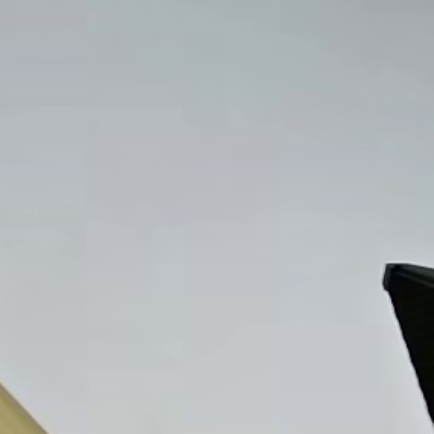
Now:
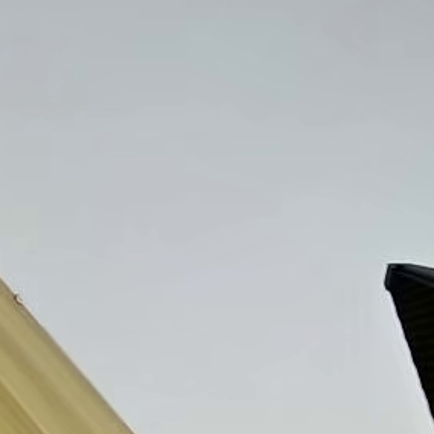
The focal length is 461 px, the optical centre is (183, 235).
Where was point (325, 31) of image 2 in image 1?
[254, 63]
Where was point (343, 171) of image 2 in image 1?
[278, 196]
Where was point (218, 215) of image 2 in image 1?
[160, 244]
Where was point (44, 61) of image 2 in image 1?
out of view
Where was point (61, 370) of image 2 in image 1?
[5, 412]
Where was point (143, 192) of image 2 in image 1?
[85, 224]
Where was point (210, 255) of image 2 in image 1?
[154, 283]
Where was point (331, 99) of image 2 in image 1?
[263, 128]
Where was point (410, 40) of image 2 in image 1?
[333, 70]
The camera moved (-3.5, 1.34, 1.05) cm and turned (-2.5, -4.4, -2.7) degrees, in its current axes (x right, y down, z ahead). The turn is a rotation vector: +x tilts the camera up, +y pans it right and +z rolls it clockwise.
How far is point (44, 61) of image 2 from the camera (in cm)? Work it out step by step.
Same point in image 1: out of view, so can't triangulate
Depth by eye ≈ 79.2 cm
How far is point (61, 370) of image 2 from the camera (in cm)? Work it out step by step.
Same point in image 1: (5, 412)
Lens distortion: small
Without the rotation = (5, 412) rotated by (2.5, 4.4, 2.7) degrees = (40, 378)
Disparity in x = 40 - 61 = -21 px
Pixels from centre = 40 - 183 = -143 px
Depth = (focal length × move right - pixels from centre × move ahead) / disparity = (461 × (-3.5) - (-143) × 1.05) / (-21) = (-1613.5 - (-150.15)) / (-21) = -1463.35 / (-21) = 69.7 cm
